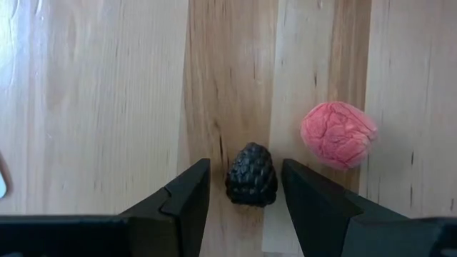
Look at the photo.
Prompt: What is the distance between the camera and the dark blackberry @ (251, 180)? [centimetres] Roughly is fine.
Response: Approximately 10 centimetres

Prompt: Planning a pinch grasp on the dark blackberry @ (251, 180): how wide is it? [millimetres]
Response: Approximately 20 millimetres

